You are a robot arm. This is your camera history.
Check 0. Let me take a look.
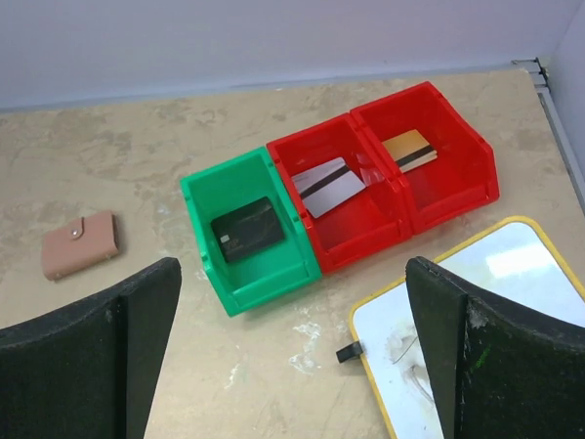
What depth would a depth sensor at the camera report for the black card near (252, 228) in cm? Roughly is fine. 52 cm
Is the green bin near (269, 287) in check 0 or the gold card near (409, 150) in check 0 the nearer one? the green bin
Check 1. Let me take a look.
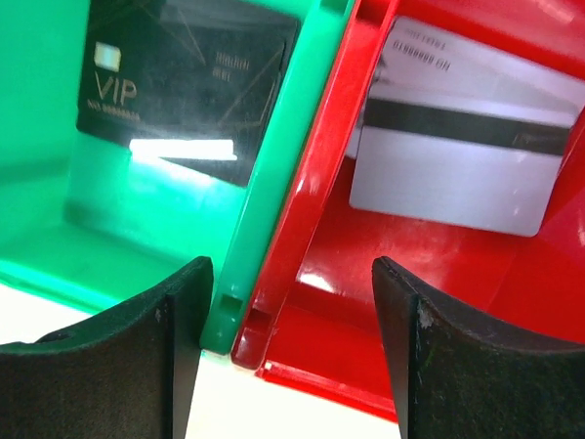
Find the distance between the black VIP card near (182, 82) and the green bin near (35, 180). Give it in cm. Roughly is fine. 8 cm
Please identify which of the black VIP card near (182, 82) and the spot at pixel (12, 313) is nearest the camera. the black VIP card near (182, 82)
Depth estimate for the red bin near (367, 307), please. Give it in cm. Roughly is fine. 19 cm
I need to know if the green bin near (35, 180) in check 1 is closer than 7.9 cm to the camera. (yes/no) no
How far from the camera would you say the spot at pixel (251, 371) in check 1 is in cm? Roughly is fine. 12 cm
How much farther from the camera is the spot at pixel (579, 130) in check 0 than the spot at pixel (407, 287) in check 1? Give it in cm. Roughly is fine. 43 cm
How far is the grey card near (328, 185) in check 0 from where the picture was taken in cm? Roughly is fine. 54 cm
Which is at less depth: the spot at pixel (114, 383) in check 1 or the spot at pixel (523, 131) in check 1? the spot at pixel (114, 383) in check 1
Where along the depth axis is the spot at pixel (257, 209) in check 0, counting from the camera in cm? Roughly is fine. 54 cm
